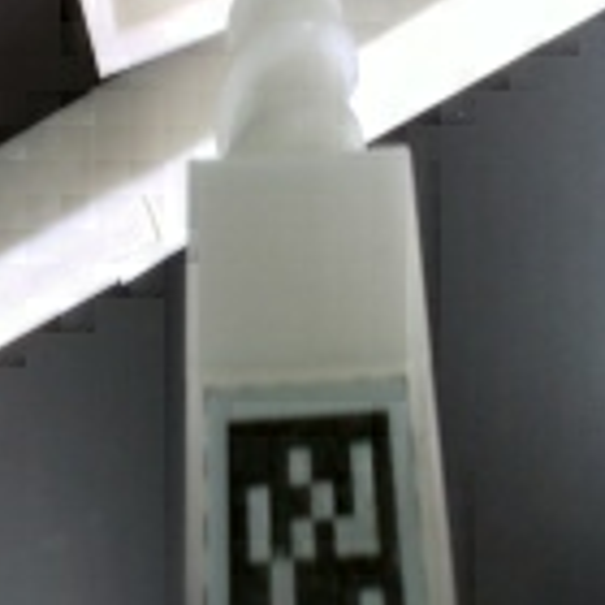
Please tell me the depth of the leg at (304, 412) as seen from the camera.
I'd say 8.6 cm.
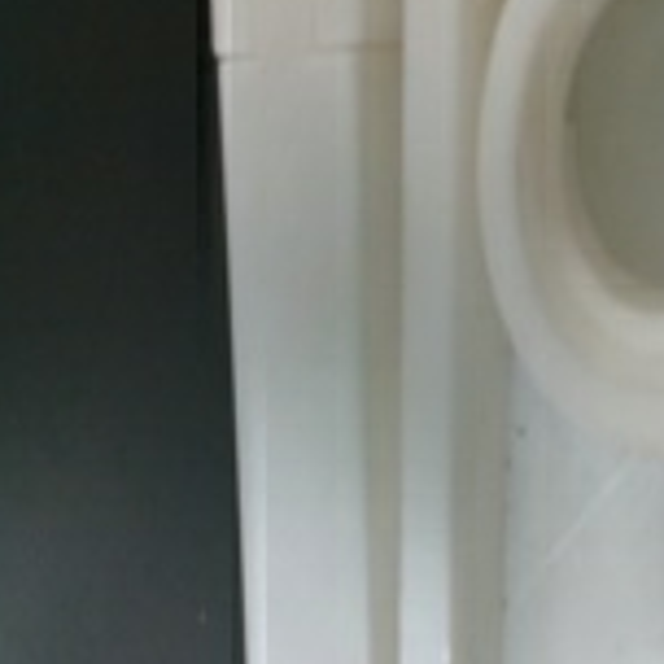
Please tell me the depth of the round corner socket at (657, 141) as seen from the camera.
I'd say 8.9 cm.
